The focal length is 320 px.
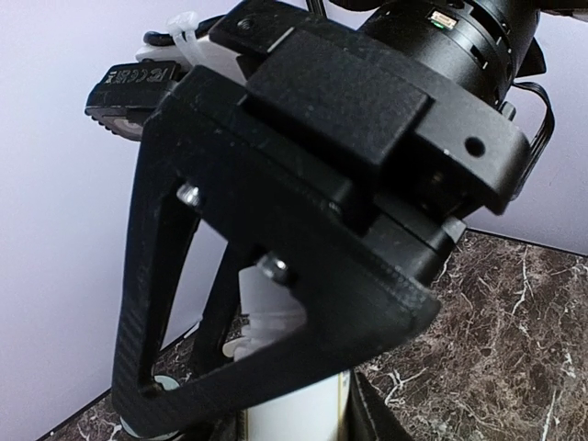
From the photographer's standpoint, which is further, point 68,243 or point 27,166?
point 68,243

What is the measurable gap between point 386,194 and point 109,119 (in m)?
0.11

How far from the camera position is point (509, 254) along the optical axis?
51.1 cm

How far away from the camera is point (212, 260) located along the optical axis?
617 millimetres

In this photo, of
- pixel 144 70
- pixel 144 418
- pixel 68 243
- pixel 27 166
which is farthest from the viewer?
pixel 68 243

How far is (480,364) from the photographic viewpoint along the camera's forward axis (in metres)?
0.35

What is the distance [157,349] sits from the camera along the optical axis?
0.07 metres

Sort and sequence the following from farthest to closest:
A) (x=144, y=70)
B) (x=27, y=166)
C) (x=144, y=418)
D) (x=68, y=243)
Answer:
1. (x=68, y=243)
2. (x=27, y=166)
3. (x=144, y=70)
4. (x=144, y=418)

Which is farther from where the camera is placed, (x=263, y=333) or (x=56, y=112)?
(x=56, y=112)

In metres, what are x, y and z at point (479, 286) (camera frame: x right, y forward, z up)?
(0.339, 0.477, -0.113)

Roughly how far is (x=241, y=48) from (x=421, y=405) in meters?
0.09

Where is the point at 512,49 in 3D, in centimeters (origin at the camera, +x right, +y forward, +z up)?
(7.2, 7.2, 5.5)

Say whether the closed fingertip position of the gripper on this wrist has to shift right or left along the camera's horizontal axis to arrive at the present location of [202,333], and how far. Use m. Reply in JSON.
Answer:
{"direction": "left", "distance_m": 0.035}

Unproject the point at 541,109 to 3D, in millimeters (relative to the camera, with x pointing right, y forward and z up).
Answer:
(486, 437, 214)

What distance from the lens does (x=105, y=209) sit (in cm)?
45.8

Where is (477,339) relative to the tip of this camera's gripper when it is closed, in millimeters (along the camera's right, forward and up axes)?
(284, 299, -122)

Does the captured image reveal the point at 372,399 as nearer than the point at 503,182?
No

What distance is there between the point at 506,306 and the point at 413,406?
0.49 m

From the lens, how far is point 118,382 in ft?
0.21

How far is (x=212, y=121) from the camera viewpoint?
0.05 metres

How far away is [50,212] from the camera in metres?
0.40

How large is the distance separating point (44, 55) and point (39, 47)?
0.02m

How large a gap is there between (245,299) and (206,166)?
0.142 feet

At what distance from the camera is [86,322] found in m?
0.46

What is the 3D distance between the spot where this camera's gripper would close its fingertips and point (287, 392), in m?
0.05

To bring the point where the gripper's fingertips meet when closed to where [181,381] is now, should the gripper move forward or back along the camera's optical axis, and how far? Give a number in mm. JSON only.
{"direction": "forward", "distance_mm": 377}

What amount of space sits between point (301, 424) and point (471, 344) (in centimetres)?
43.9
